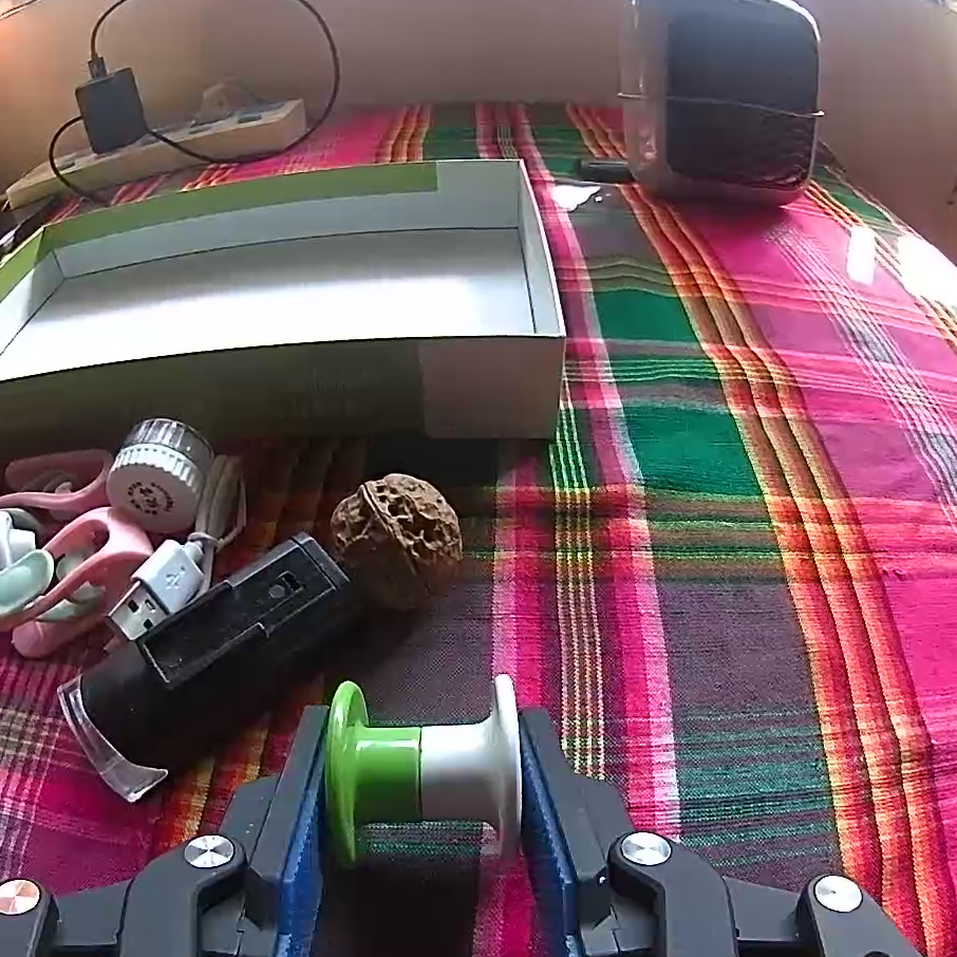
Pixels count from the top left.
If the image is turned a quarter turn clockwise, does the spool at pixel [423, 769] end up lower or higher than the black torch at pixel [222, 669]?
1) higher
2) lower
2
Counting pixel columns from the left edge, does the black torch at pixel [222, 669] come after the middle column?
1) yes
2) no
2
